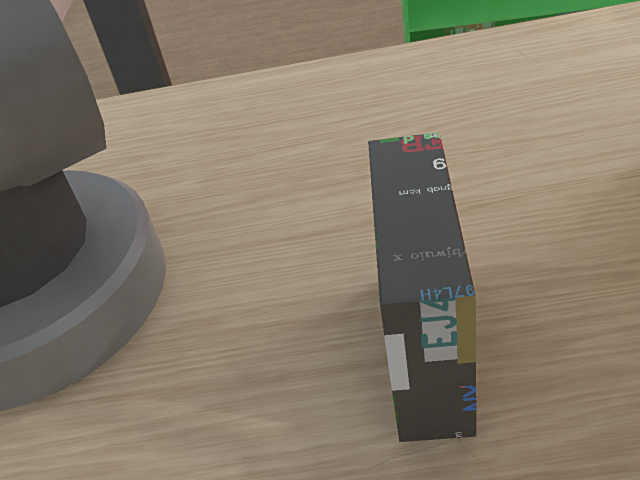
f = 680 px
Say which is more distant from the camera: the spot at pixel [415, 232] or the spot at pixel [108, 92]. the spot at pixel [108, 92]
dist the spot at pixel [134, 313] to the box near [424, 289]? 15.4cm
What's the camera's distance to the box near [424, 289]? 20.2cm
